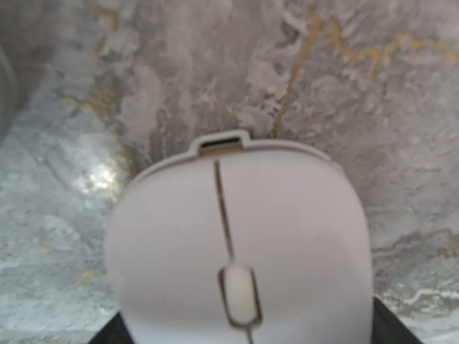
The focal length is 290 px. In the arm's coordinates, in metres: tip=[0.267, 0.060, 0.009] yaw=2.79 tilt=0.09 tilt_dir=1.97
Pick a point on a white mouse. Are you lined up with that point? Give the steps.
White mouse: at (239, 242)
Spot straight below the gripper: (257, 300)
Offset right in the image ≈ -0.005 m
Offset up in the image ≈ 0.047 m
Image right, in the arm's axes = (cos(yaw), sin(yaw)) = (cos(2.79), sin(2.79)) = (-0.939, 0.344)
Image up, in the arm's axes = (-sin(yaw), cos(yaw)) = (-0.344, -0.939)
Move = offset right * image right + offset up * image up = -0.005 * (-0.939, 0.344) + 0.047 * (-0.344, -0.939) = (-0.011, -0.046) m
Goal = tip + move = (0.267, 0.060) + (-0.011, -0.046) = (0.256, 0.014) m
Distance to move = sqrt((-0.011)^2 + (-0.046)^2) = 0.047 m
Lined up (within 0.02 m)? 0.047 >= 0.02, so no
